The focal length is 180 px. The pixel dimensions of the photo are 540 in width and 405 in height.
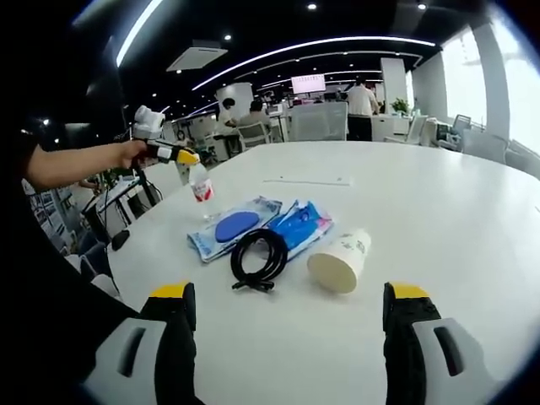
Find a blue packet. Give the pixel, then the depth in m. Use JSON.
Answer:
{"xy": [302, 221], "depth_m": 0.363}

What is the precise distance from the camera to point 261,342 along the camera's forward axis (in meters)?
0.183

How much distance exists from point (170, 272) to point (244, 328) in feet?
0.707

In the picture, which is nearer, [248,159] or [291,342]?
[291,342]

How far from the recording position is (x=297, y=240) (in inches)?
12.96

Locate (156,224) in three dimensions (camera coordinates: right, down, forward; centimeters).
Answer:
(-43.0, 6.2, 49.5)

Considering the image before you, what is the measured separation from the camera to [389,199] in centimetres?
40.7

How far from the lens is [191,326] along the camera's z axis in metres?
0.071

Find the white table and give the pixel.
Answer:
[439, 211]

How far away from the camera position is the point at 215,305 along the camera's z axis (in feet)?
0.781

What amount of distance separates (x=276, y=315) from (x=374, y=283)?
0.501 feet

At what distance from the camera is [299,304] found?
0.748 feet

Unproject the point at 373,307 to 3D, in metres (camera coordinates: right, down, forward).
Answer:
(0.125, 0.139, 0.196)

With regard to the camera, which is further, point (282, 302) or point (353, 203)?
point (353, 203)

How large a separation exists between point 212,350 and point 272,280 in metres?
0.150

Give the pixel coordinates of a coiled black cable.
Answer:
(260, 256)

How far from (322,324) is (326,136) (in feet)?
3.772

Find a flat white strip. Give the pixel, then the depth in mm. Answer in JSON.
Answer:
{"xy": [308, 180], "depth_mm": 579}

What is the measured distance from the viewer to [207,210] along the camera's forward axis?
1.519 feet

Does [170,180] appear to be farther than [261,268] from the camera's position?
Yes

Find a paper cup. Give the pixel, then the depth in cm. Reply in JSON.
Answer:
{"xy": [342, 261], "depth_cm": 19.3}

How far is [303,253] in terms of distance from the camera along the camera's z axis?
12.30 inches
